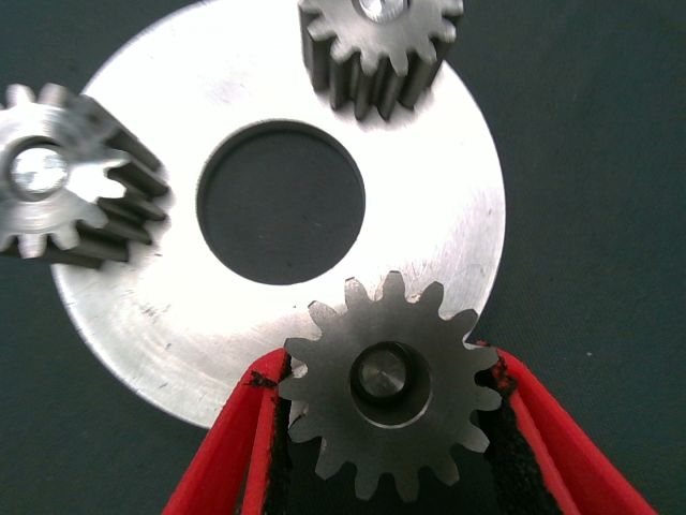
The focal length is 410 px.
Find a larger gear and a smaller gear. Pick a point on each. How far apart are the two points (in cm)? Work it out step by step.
Larger gear: at (389, 391), depth ≈ 8.5 cm
Smaller gear: at (79, 181), depth ≈ 9.7 cm
Offset across the image ≈ 8.5 cm
Depth offset = 9.7 - 8.5 = 1.2 cm
Total distance = √(offset across the image² + depth offset²) = √(8.5² + 1.2²) = 8.6 cm
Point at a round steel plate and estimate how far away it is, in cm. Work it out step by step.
Position in the image: (175, 322)
Edges: (54, 277), (473, 99)
Apparent span = √((473 - 54)² + (277 - 99)²) = 455 px
True span ≈ 13.9 cm
Distance = focal length · true span / apparent span = 410 · 13.9 / 455 = 12.5 cm
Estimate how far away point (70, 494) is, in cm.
12.0
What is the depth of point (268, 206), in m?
0.132
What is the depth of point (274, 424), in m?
0.073
